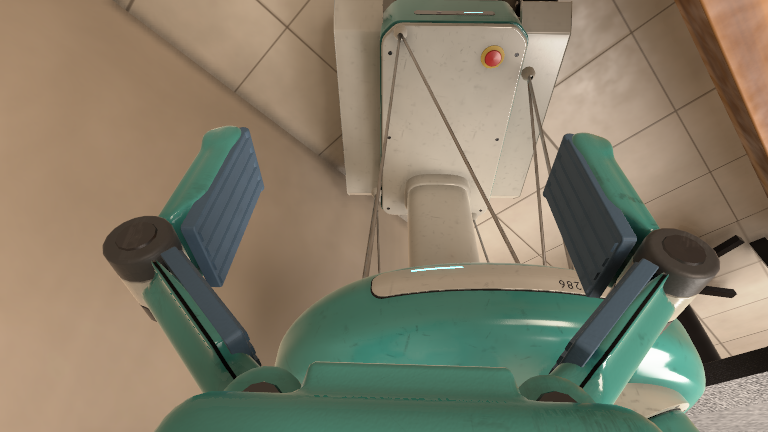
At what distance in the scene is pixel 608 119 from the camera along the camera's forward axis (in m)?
1.17

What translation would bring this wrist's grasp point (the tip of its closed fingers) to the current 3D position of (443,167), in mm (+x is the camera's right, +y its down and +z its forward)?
(144, -104, 903)

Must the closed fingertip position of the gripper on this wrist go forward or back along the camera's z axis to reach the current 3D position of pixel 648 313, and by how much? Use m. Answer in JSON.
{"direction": "back", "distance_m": 0.049}

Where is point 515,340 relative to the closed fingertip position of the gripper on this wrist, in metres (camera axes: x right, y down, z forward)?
(0.118, 0.137, 0.254)

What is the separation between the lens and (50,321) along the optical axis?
0.59m

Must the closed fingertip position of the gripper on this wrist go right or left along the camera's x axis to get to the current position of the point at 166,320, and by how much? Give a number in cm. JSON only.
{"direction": "left", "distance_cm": 5.3}

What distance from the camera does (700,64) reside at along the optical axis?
105.5cm

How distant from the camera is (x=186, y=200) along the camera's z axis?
0.10 meters

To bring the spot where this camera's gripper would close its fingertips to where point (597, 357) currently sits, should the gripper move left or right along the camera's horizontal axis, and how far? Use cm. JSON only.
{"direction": "right", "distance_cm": 3.3}

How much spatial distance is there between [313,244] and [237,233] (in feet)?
3.16

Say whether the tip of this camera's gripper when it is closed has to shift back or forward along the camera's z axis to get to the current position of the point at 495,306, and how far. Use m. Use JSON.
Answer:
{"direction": "forward", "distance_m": 0.255}

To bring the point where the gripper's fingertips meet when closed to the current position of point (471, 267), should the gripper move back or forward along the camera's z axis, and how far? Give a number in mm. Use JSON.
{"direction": "forward", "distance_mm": 295}

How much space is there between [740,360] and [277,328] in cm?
124.1

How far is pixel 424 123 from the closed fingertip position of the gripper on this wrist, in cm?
84.3

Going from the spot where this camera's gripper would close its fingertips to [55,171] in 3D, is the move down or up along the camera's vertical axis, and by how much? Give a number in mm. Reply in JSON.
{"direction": "up", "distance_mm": 57}

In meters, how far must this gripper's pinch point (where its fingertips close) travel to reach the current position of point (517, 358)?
0.34

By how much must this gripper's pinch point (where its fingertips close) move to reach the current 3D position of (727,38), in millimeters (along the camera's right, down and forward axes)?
(258, -118, 181)

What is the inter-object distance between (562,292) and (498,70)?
59.5 centimetres

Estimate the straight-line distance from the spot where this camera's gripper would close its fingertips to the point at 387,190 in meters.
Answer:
0.96

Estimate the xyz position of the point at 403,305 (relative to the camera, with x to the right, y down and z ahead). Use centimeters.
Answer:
(1.9, 8.8, 40.5)
